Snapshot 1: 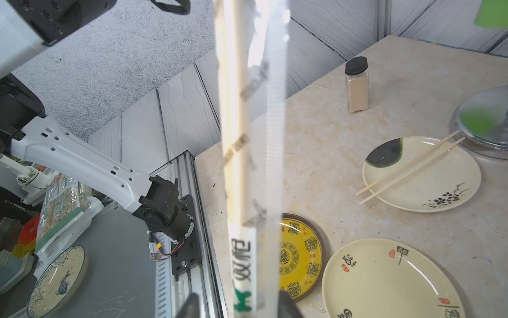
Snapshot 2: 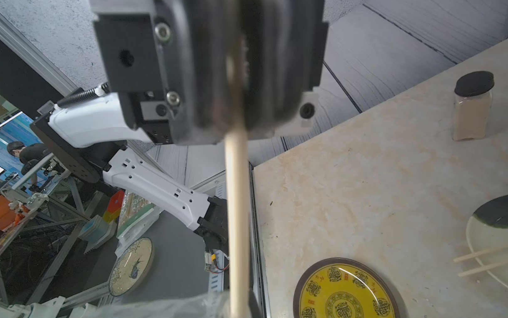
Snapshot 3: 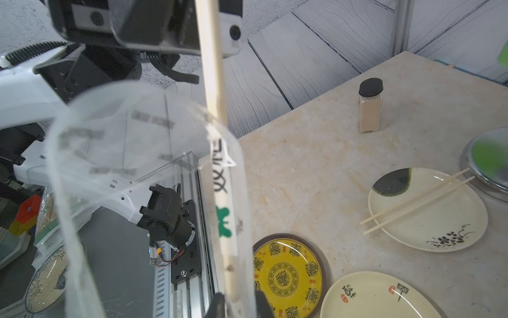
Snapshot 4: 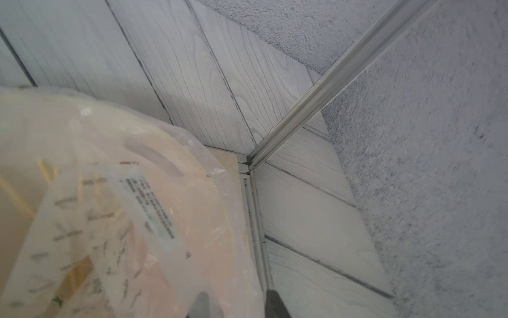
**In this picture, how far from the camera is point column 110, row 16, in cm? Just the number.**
26.3

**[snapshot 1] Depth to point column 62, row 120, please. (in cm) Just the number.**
54.1

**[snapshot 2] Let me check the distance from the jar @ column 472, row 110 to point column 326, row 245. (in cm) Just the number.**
31.8

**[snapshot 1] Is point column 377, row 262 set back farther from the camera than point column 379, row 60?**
No

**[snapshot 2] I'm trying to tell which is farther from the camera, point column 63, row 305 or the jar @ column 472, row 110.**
point column 63, row 305

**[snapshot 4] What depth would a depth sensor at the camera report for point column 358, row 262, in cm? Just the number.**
33.7

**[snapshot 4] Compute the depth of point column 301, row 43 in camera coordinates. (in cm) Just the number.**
33.9

